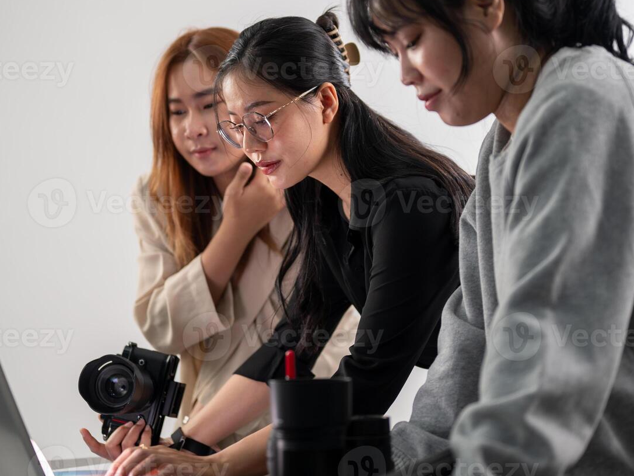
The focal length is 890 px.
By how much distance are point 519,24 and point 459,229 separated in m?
0.39

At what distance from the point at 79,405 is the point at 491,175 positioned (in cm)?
201

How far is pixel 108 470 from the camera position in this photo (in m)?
1.39

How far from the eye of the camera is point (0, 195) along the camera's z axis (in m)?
2.62

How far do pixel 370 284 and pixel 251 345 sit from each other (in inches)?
30.5

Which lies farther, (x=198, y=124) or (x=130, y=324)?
(x=130, y=324)

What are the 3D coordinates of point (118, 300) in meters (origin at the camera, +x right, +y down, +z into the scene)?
(-0.61, 0.19, 2.74)

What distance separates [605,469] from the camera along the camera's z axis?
81 centimetres

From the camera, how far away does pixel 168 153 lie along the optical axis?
222 cm

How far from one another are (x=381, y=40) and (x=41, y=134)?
1943mm

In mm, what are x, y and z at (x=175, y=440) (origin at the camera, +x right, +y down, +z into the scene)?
(-252, 362, 1601)

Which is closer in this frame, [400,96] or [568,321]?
[568,321]

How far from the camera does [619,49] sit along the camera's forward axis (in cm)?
97

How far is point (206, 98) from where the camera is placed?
213cm

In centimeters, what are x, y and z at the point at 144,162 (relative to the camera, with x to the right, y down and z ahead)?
(-54, -24, 278)

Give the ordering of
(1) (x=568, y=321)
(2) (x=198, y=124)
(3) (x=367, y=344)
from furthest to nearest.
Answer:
(2) (x=198, y=124) → (3) (x=367, y=344) → (1) (x=568, y=321)

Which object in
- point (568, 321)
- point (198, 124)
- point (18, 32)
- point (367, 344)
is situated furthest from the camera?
point (18, 32)

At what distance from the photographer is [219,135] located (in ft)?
6.93

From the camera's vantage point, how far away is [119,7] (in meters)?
2.75

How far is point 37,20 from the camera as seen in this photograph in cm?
267

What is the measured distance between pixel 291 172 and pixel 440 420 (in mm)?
595

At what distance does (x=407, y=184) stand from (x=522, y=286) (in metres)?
0.75

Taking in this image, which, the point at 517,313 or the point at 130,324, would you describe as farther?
the point at 130,324
